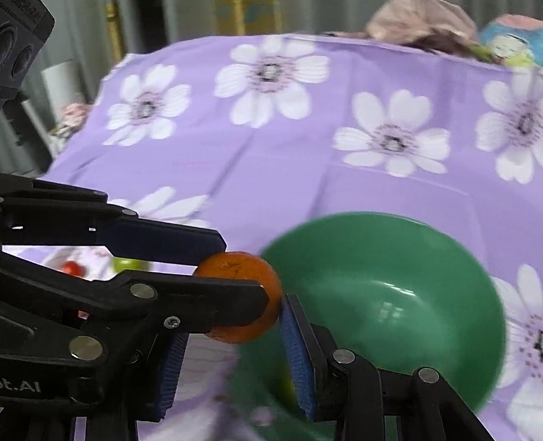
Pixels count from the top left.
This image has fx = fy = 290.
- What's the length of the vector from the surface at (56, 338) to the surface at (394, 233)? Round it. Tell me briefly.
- About 27 cm, straight-line.
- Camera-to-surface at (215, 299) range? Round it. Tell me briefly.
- Estimated at 9 cm.
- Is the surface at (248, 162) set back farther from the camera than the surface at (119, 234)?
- yes
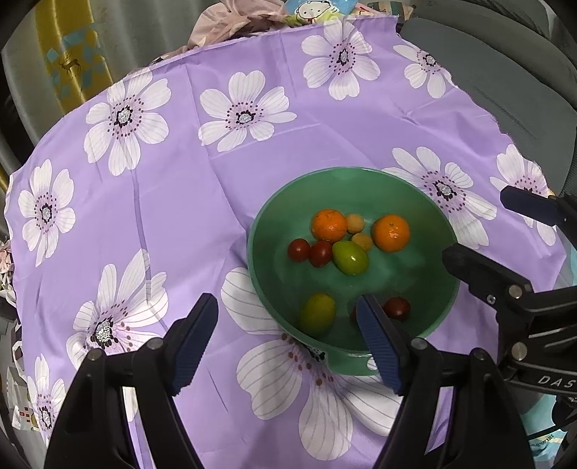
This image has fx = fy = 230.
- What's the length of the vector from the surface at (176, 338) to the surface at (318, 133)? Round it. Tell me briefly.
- About 45 cm, straight-line.
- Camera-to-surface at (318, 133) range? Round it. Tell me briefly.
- Estimated at 43 cm.
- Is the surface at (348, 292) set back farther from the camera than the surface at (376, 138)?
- no
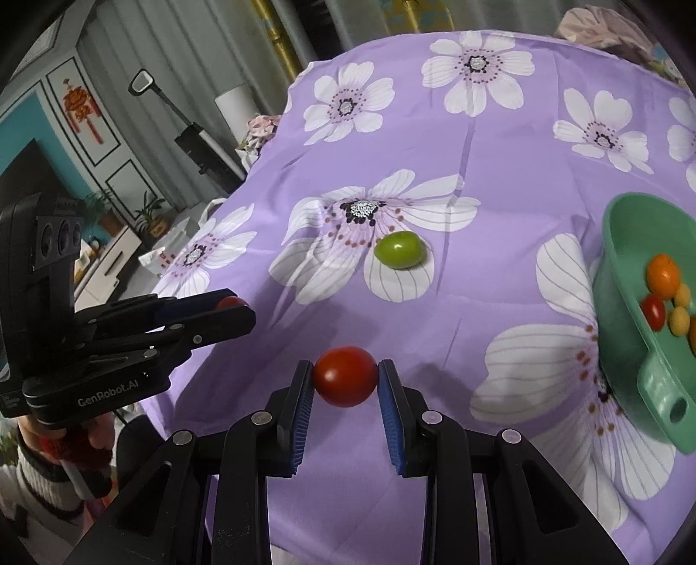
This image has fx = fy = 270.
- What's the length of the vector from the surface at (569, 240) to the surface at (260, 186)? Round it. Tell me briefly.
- About 51 cm, straight-line.
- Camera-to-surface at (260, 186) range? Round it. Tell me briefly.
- Estimated at 50 cm.
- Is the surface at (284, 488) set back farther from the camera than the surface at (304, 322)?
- no
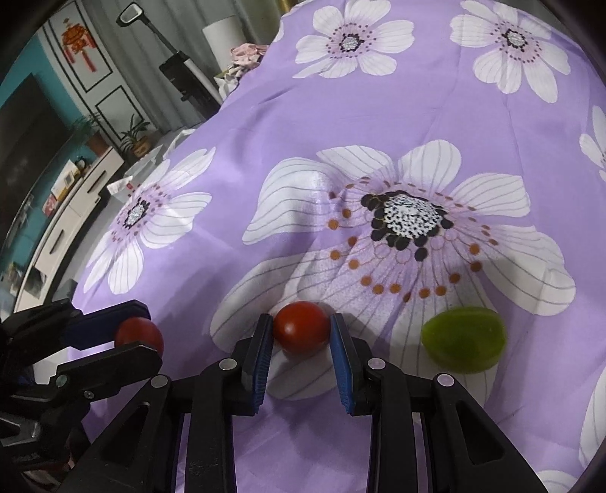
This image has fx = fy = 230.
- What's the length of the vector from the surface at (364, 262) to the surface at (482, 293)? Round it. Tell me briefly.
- About 7 cm, straight-line.
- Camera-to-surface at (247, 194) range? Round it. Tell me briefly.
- Estimated at 20 cm.
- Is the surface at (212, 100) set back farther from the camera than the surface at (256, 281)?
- yes
